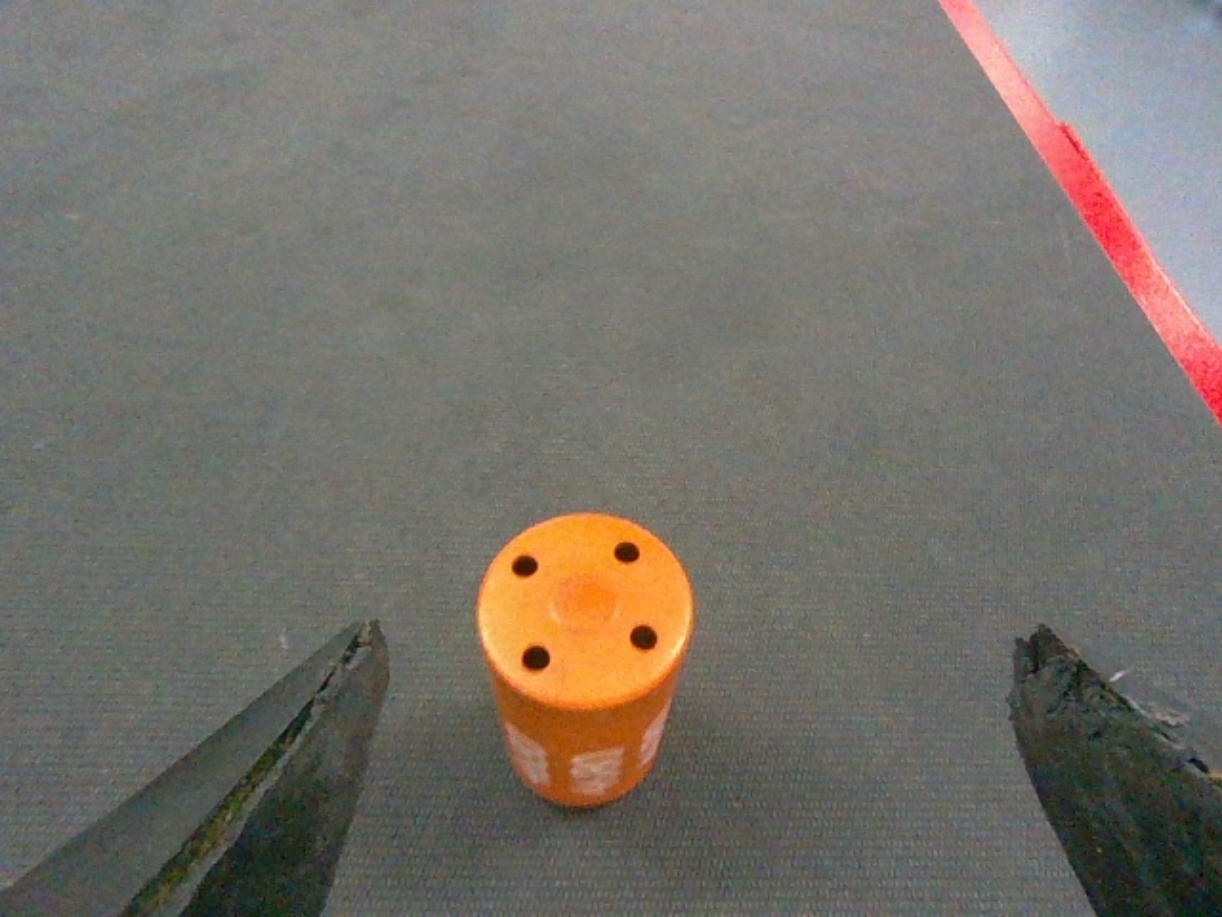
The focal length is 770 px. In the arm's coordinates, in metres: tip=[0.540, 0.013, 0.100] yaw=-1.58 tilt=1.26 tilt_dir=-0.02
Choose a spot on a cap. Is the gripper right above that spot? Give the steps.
Cap: at (583, 656)
Spot straight below the gripper: (638, 894)
Gap right in the picture ≈ -0.015 m
Gap up in the picture ≈ 0.022 m
Picture right, in the arm's axes = (cos(yaw), sin(yaw)) = (cos(-1.58), sin(-1.58)) = (-0.009, -1.000)
Picture up, in the arm's axes = (-sin(yaw), cos(yaw)) = (1.000, -0.009)
Move = gap right · picture right + gap up · picture up = -0.015 · (-0.009, -1.000) + 0.022 · (1.000, -0.009) = (0.022, 0.015) m
Goal = tip + move = (0.540, 0.013) + (0.022, 0.015) = (0.562, 0.028) m
Length of the move = √(0.022² + 0.015²) = 0.027 m
Lined up (within 0.02 m)? 0.027 ≥ 0.02, so no
